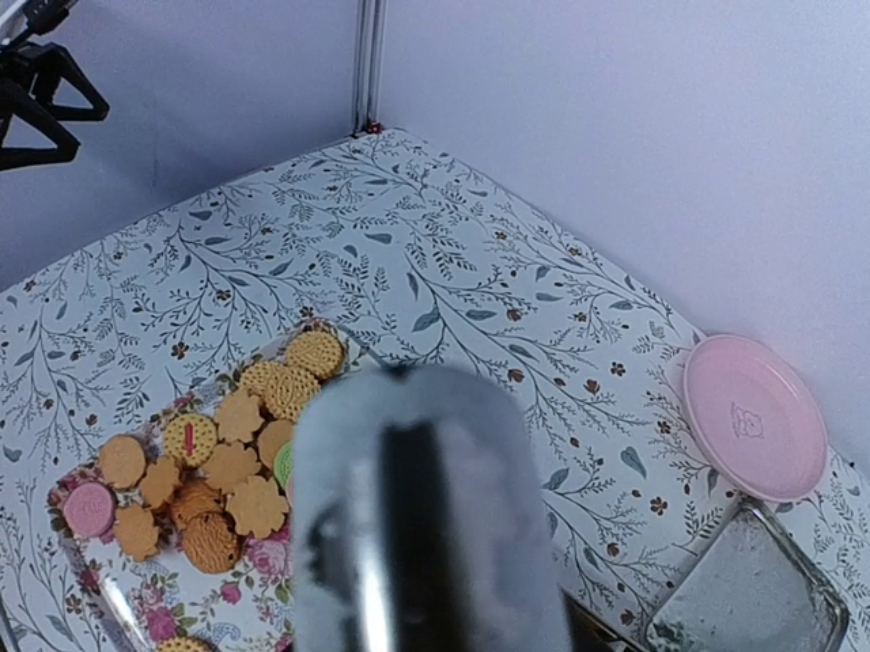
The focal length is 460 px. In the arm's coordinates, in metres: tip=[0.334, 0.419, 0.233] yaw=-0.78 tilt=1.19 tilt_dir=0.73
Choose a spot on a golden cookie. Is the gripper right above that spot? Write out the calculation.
Golden cookie: at (123, 455)
Where the gripper would land: (398, 634)
Error right in the picture ≈ -0.212 m
Error up in the picture ≈ 0.098 m
Picture right, in the arm's axes = (cos(yaw), sin(yaw)) = (cos(-0.78), sin(-0.78)) = (0.711, -0.703)
Picture up, in the arm's axes = (-sin(yaw), cos(yaw)) = (0.703, 0.711)
Move = error right × picture right + error up × picture up = -0.212 × (0.711, -0.703) + 0.098 × (0.703, 0.711) = (-0.082, 0.219) m
Target = tip + move = (0.334, 0.419) + (-0.082, 0.219) = (0.252, 0.638) m
Distance to move = √((-0.082)² + 0.219²) = 0.234 m
Lined up (within 0.02 m)? 0.234 ≥ 0.02, so no
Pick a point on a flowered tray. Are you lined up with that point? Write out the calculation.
Flowered tray: at (152, 601)
Where the gripper would land: (398, 634)
Error right in the picture ≈ -0.168 m
Error up in the picture ≈ -0.001 m
Picture right, in the arm's axes = (cos(yaw), sin(yaw)) = (cos(-0.78), sin(-0.78)) = (0.711, -0.703)
Picture up, in the arm's axes = (-sin(yaw), cos(yaw)) = (0.703, 0.711)
Move = error right × picture right + error up × picture up = -0.168 × (0.711, -0.703) + (-0.001) × (0.703, 0.711) = (-0.120, 0.117) m
Target = tip + move = (0.334, 0.419) + (-0.120, 0.117) = (0.214, 0.536) m
Distance to move = √((-0.120)² + 0.117²) = 0.168 m
Lined up (within 0.02 m)? 0.168 ≥ 0.02, so no
